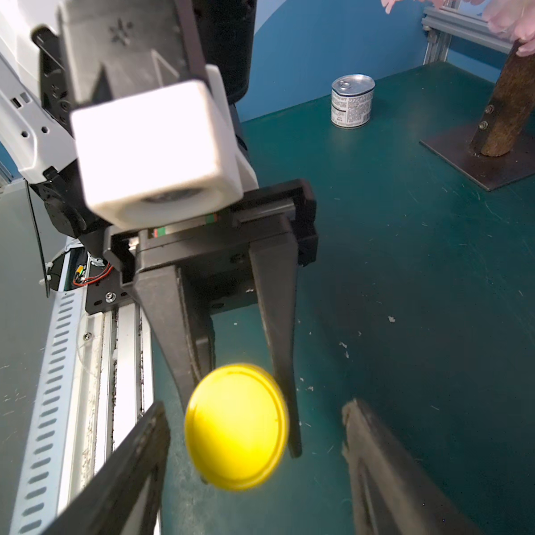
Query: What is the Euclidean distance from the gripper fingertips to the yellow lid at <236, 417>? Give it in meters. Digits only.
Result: 0.006
